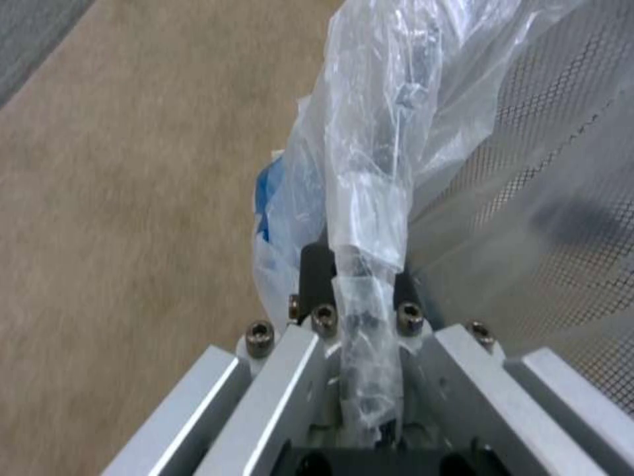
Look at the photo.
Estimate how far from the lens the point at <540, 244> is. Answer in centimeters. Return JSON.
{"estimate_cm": 21.3}
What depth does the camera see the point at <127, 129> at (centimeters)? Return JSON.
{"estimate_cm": 46.9}
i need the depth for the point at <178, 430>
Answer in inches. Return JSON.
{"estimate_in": 2.7}
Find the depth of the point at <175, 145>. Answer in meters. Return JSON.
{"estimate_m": 0.470}
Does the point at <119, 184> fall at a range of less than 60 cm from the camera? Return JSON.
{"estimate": true}
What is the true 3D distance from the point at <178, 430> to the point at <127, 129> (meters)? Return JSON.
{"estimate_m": 0.495}
